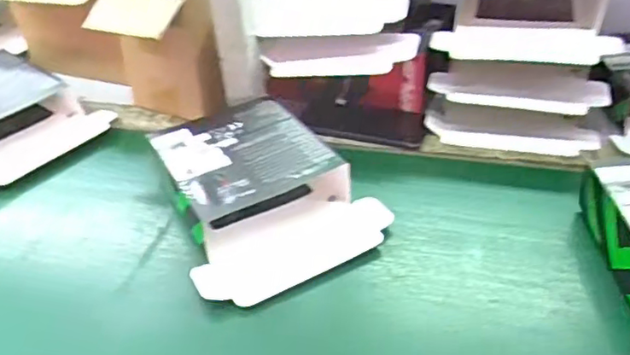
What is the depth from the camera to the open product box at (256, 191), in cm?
63.4
